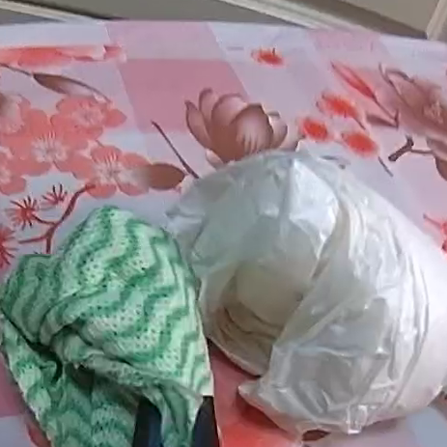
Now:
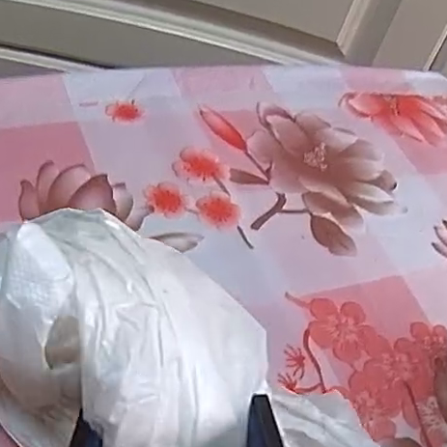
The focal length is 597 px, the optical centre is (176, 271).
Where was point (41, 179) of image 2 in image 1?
[203, 102]
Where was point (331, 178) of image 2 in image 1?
out of view
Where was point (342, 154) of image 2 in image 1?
out of view
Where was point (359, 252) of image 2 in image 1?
out of view
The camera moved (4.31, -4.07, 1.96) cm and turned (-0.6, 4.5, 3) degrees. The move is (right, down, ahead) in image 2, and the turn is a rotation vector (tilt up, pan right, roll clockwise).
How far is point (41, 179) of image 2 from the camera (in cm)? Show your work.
In image 1: (203, 102)
Lens distortion: too large to triangulate
Estimated depth ≈ 24.0 cm
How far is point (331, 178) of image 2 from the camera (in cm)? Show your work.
In image 1: out of view, so can't triangulate
Estimated depth ≈ 28.2 cm
